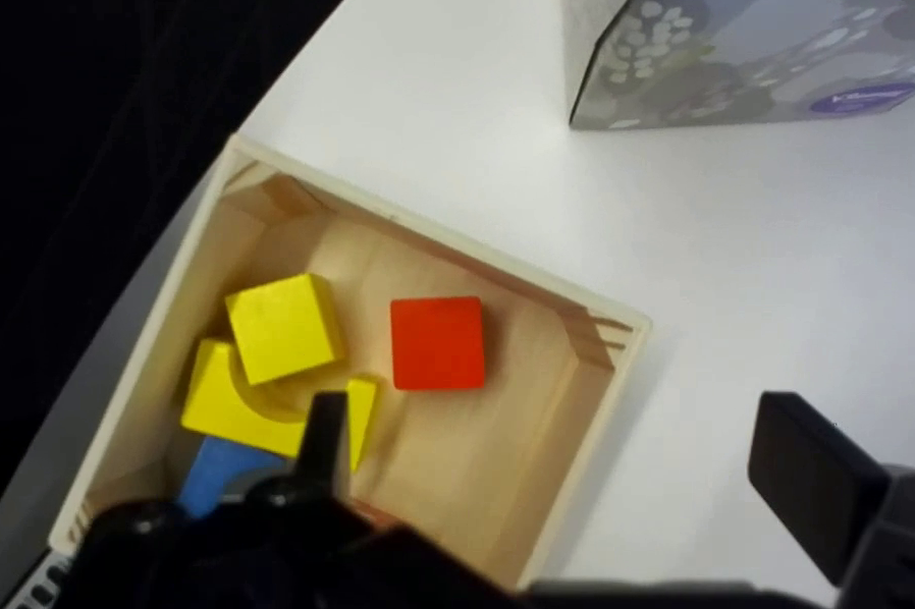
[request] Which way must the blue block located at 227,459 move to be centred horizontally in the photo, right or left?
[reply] Right.
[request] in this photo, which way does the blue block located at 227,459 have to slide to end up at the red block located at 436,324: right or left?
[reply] Right.
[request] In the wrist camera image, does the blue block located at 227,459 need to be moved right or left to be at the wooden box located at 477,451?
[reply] Right.
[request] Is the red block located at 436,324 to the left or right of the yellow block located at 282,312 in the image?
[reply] Right.
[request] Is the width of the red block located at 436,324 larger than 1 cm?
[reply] Yes.
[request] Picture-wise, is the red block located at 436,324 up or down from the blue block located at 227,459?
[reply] Up.
